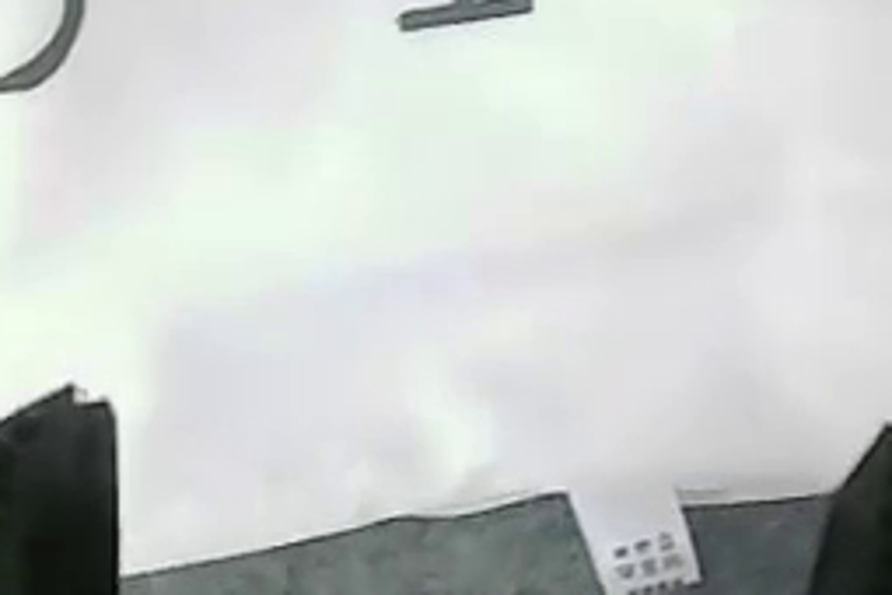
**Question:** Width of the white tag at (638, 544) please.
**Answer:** 1.4 centimeters.

